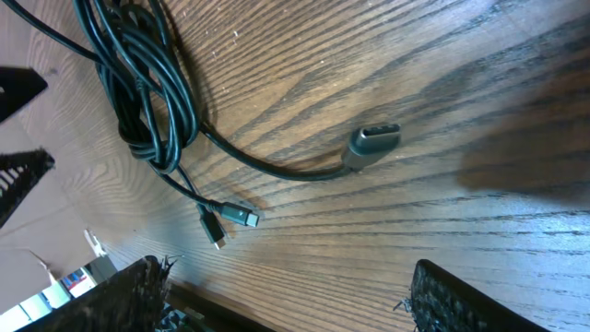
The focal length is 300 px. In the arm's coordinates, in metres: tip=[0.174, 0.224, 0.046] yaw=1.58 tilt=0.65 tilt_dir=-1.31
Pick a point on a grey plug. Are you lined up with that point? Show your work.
Grey plug: pixel (374, 139)
Spot straight below the gripper: (370, 184)
Gap right in the picture ≈ 0.002 m
Gap up in the picture ≈ 0.029 m
Picture right, in the arm's axes = (cos(yaw), sin(yaw)) = (cos(1.58), sin(1.58)) = (-0.009, 1.000)
Picture up, in the arm's axes = (-sin(yaw), cos(yaw)) = (-1.000, -0.009)
Move = gap right × picture right + gap up × picture up = 0.002 × (-0.009, 1.000) + 0.029 × (-1.000, -0.009) = (-0.029, 0.002) m
New position = tip + move = (0.174, 0.224) + (-0.029, 0.002) = (0.145, 0.226) m
Distance to move = √((-0.029)² + 0.002²) = 0.029 m
Lined up (within 0.02 m)? 0.029 ≥ 0.02, so no
